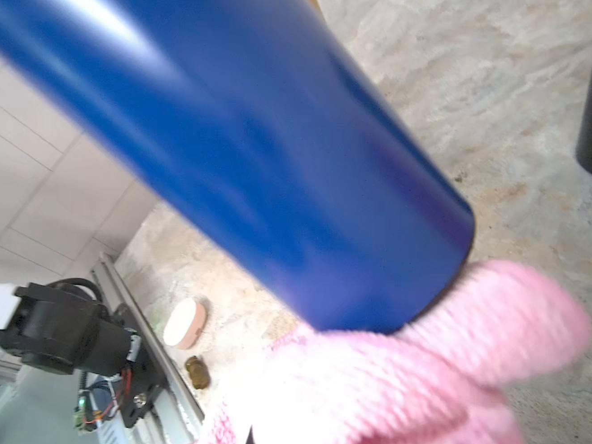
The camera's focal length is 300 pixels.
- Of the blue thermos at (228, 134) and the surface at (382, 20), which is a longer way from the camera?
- The surface at (382, 20) is more distant.
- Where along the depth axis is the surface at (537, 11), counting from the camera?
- Close to 14.7 inches.
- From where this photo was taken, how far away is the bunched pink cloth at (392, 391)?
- It's roughly 2.2 inches from the lens.
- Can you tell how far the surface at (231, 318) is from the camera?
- 14.0 inches, roughly.
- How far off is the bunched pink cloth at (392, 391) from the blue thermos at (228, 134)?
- The distance is about 2.2 inches.
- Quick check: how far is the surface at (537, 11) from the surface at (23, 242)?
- I get 33.3 inches.
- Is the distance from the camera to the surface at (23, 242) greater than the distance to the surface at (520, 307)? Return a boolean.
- true
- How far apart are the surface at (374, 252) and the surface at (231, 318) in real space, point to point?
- Just about 12.6 inches.
